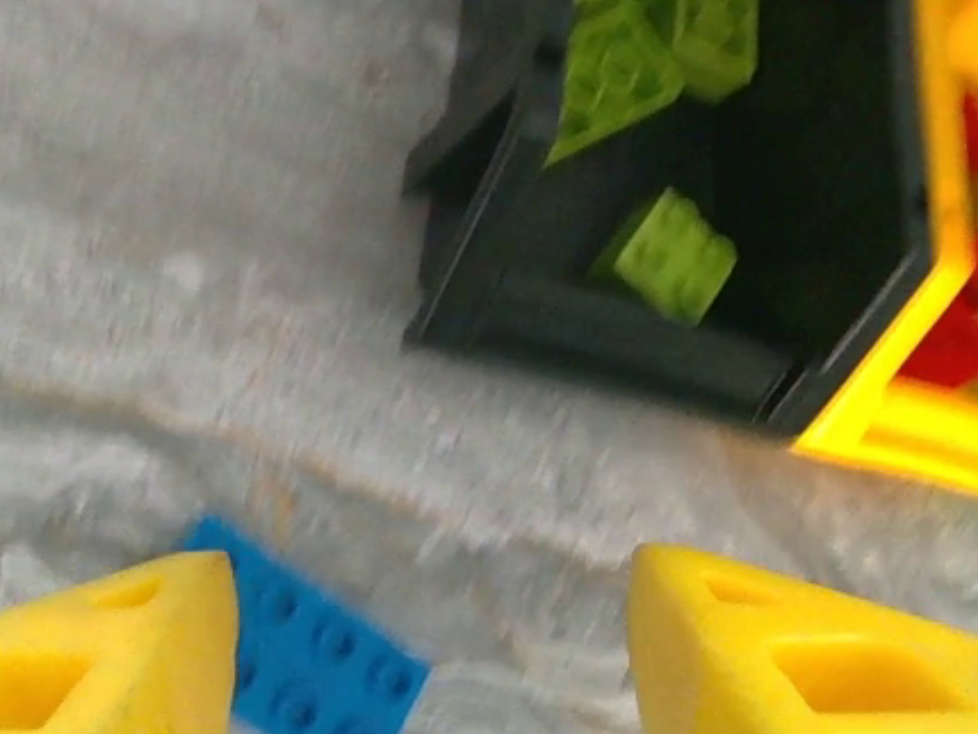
Input: To get to the lime green brick at (664,254) in this view, which way must the blue lego at (329,687) slide, left or right?
Output: Right.
Input: which way from the black bin at (805,167) are the jaws in the image, right or left?
Output: Left.
Input: As seen in the frame, should the black bin at (805,167) be carried up or down to reach the blue lego at (329,687)?
Output: Down.
